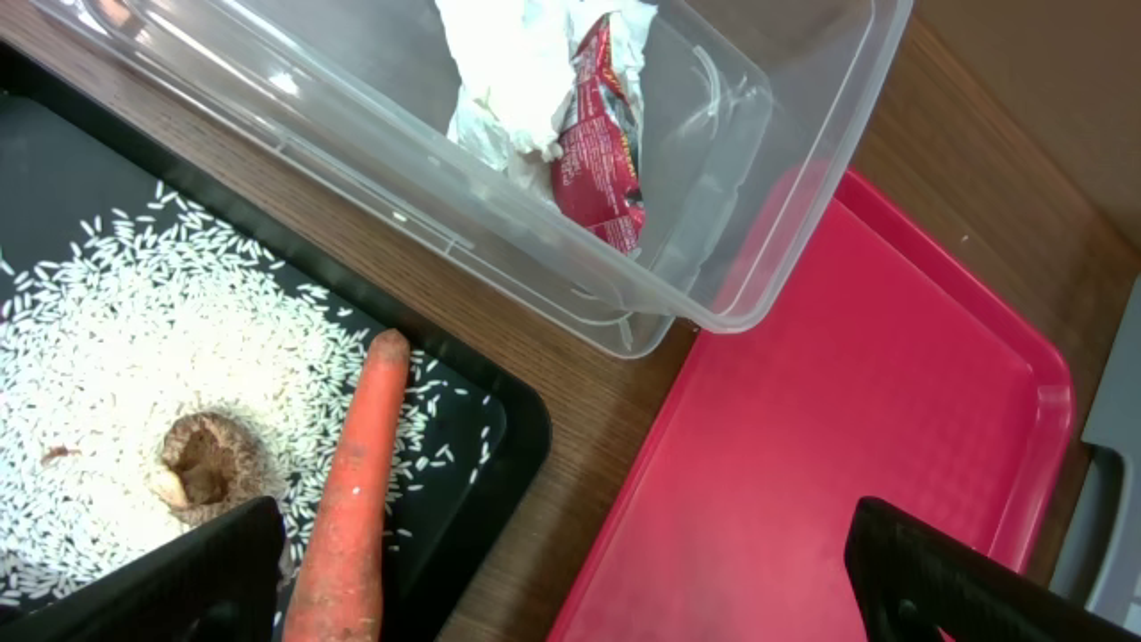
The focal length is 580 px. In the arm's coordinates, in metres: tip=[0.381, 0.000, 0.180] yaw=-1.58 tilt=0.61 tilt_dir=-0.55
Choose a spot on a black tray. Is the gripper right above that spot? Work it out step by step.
Black tray: pixel (73, 148)
Where the gripper would land: (432, 415)
Error right in the image ~ -0.142 m
Error up in the image ~ 0.109 m
Image right, in the arm's axes = (cos(yaw), sin(yaw)) = (cos(-1.58), sin(-1.58)) = (-0.009, -1.000)
Image up, in the arm's axes = (-sin(yaw), cos(yaw)) = (1.000, -0.009)
Move = error right * image right + error up * image up = -0.142 * (-0.009, -1.000) + 0.109 * (1.000, -0.009) = (0.110, 0.141) m
Goal = tip + move = (0.381, 0.000) + (0.110, 0.141) = (0.491, 0.141) m
Distance to move = sqrt(0.110**2 + 0.141**2) = 0.179 m
Lined up (within 0.02 m)? 0.179 >= 0.02, so no
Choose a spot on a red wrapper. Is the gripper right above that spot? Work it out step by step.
Red wrapper: pixel (596, 184)
Where the gripper would land: (432, 415)
Error right in the image ~ 0.061 m
Error up in the image ~ 0.102 m
Image right, in the arm's axes = (cos(yaw), sin(yaw)) = (cos(-1.58), sin(-1.58)) = (-0.009, -1.000)
Image up, in the arm's axes = (-sin(yaw), cos(yaw)) = (1.000, -0.009)
Move = error right * image right + error up * image up = 0.061 * (-0.009, -1.000) + 0.102 * (1.000, -0.009) = (0.101, -0.062) m
Goal = tip + move = (0.381, 0.000) + (0.101, -0.062) = (0.482, -0.062) m
Distance to move = sqrt(0.101**2 + (-0.062)**2) = 0.119 m
Lined up (within 0.02 m)? 0.119 >= 0.02, so no
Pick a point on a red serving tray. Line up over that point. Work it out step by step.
Red serving tray: pixel (888, 395)
Where the gripper would land: (432, 415)
Error right in the image ~ 0.287 m
Error up in the image ~ 0.005 m
Image right, in the arm's axes = (cos(yaw), sin(yaw)) = (cos(-1.58), sin(-1.58)) = (-0.009, -1.000)
Image up, in the arm's axes = (-sin(yaw), cos(yaw)) = (1.000, -0.009)
Move = error right * image right + error up * image up = 0.287 * (-0.009, -1.000) + 0.005 * (1.000, -0.009) = (0.002, -0.287) m
Goal = tip + move = (0.381, 0.000) + (0.002, -0.287) = (0.383, -0.287) m
Distance to move = sqrt(0.002**2 + (-0.287)**2) = 0.287 m
Lined up to begin with (within 0.02 m)? 0.287 >= 0.02, so no
